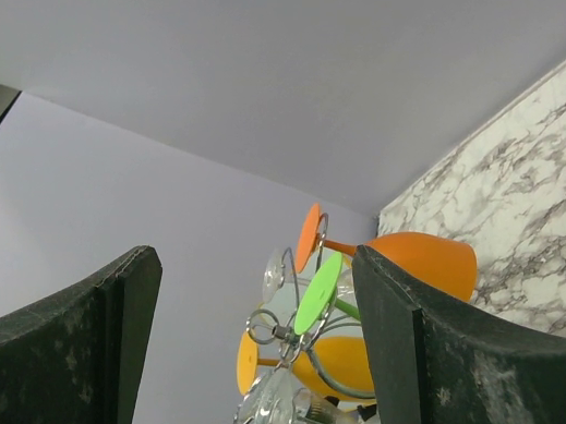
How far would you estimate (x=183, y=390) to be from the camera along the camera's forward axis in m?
0.826

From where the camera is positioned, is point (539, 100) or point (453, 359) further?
point (539, 100)

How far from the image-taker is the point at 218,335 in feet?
2.940

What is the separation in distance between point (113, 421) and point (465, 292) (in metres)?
0.384

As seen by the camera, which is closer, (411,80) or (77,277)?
(411,80)

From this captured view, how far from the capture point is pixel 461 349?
0.218 ft

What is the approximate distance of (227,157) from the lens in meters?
1.056

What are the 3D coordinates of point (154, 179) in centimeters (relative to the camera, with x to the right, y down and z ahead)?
(-30.5, -7.8, 100.1)

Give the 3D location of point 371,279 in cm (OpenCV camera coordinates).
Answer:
(2.5, 1.9, 12.2)

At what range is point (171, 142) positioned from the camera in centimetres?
104.0

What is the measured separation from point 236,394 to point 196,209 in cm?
41.3

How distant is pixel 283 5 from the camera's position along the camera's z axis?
674 millimetres

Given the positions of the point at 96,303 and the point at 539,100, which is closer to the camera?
the point at 96,303

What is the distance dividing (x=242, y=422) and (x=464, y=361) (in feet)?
1.494

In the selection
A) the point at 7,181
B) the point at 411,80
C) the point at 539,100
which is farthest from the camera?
the point at 7,181

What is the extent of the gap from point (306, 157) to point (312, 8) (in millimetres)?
386

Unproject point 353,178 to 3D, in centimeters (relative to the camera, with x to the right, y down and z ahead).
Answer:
(17.1, -8.2, 104.0)

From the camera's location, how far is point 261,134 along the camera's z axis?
0.959 metres

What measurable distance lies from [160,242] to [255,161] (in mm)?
302

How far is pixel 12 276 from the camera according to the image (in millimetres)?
806

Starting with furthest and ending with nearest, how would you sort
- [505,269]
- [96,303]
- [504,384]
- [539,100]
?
[539,100]
[505,269]
[96,303]
[504,384]

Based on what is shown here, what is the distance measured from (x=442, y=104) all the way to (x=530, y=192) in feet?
0.792

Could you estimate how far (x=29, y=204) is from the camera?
0.876 metres
